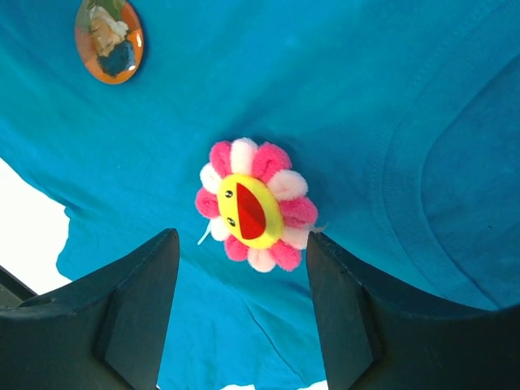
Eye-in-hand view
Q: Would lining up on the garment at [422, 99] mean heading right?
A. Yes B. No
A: A
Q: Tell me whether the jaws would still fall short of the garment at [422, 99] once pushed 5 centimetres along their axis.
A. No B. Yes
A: A
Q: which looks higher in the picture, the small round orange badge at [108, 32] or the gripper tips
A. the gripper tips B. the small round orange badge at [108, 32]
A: B
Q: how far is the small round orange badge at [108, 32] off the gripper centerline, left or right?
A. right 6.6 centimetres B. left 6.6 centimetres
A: B
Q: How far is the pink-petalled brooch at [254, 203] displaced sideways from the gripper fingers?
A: right 0.6 centimetres
